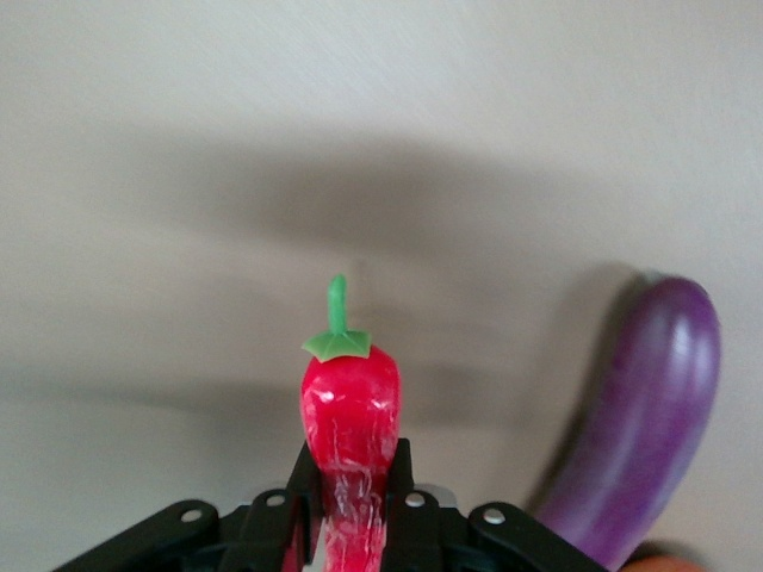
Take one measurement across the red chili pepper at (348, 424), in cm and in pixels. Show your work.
Actual size ≈ 2.8 cm
Edges: (303, 424), (399, 424)
Size in pixels = 399 - 303 = 96 px
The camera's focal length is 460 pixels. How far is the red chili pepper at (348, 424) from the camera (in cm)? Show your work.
Depth = focal length × actual size / size in pixels = 460 × 2.8 / 96 = 13.4 cm
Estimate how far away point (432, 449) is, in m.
0.206
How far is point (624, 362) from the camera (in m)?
0.175
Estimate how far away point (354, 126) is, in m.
0.155
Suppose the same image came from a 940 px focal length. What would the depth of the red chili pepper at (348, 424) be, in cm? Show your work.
Depth = focal length × actual size / size in pixels = 940 × 2.8 / 96 = 27.4 cm
